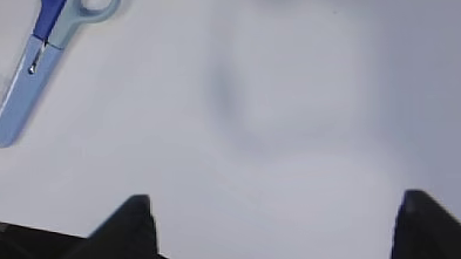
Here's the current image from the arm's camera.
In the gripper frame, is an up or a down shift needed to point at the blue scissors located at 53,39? Move down.
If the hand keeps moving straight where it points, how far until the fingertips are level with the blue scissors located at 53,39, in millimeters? About 201 mm, forward only.
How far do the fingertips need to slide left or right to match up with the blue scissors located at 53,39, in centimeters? Estimate: 11.5 cm to the left.
